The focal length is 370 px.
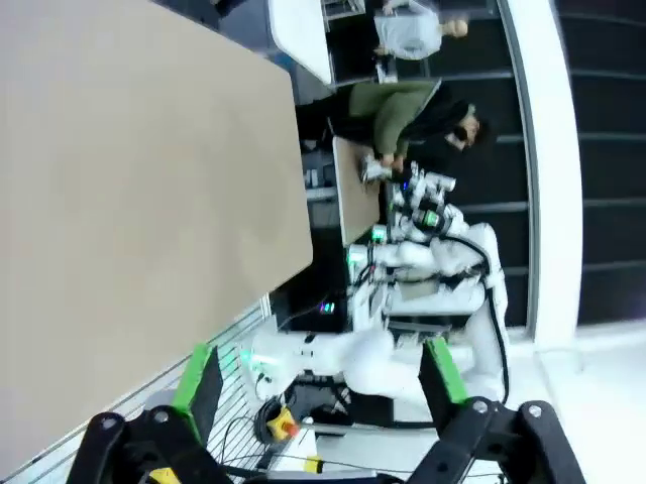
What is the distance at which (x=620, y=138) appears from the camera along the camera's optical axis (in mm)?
3349

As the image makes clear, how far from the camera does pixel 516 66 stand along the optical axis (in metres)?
3.862

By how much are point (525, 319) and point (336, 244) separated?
3947 millimetres

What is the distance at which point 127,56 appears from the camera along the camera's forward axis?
1.435 feet

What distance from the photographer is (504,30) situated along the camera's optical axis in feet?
12.637

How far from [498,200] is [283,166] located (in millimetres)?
4226

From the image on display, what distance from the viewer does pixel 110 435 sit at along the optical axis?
8.6cm

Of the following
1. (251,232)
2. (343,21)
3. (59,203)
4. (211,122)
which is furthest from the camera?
(343,21)

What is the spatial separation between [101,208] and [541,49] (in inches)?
196.43

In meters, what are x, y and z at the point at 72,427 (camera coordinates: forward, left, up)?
(0.327, 0.298, -0.214)

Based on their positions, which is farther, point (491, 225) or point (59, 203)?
point (491, 225)

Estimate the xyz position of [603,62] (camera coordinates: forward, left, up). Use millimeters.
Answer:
(3201, -3576, 2364)

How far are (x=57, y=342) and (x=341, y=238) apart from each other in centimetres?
174.8

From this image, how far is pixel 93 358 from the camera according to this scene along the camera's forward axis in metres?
0.380

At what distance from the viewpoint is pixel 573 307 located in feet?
13.176

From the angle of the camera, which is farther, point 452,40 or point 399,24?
point 452,40

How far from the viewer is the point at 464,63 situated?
4157mm

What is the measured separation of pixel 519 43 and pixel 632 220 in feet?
8.779

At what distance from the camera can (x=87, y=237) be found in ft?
1.270

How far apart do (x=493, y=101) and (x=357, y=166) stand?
3.010m

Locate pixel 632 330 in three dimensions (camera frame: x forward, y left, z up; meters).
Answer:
(3.471, -4.089, -1.085)

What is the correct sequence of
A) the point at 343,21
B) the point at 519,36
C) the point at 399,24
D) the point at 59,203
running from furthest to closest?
the point at 519,36 → the point at 343,21 → the point at 399,24 → the point at 59,203

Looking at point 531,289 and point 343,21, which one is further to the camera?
point 531,289
